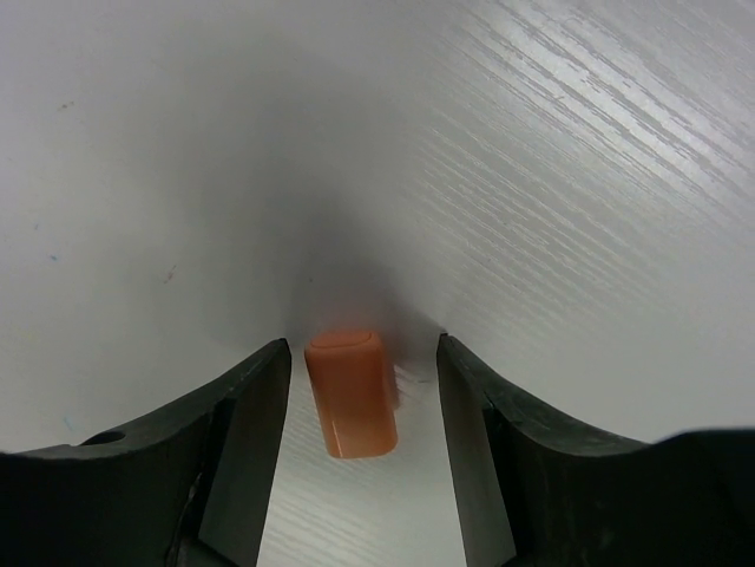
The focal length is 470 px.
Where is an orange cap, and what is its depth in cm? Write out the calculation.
Position in the image: (349, 369)
Opposite edges: (341, 333), (370, 456)
Apparent size = sqrt((370 - 341)**2 + (456 - 333)**2) = 126 px
Physical size ~ 3.9 cm
Depth = focal length * physical size / apparent size = 470 * 3.9 / 126 = 14.5 cm
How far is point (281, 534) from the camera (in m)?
0.18
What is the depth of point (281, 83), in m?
0.12
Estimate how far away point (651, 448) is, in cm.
4.0
